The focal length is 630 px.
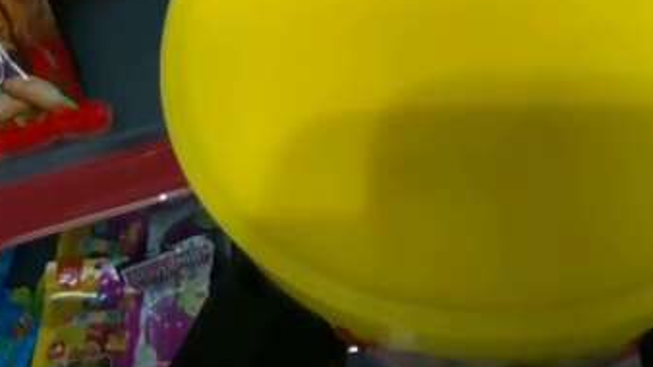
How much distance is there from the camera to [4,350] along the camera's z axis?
80.6 cm

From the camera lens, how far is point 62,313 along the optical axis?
80.4 cm

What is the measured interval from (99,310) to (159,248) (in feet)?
0.30

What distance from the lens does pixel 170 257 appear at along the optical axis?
2.596ft

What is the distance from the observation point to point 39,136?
39.6 cm

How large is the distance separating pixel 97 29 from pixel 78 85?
0.224 feet

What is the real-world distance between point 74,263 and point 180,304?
0.16m

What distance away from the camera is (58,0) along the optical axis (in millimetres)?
482

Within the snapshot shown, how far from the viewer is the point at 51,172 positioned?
38.8 cm

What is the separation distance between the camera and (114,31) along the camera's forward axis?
45.5cm

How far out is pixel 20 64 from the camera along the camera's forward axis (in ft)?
1.27

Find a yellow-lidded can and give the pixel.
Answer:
(505, 62)

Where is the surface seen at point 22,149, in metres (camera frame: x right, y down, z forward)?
(-0.174, -0.021, 0.399)

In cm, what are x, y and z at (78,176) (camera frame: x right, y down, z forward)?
(-13.8, -0.5, 38.6)
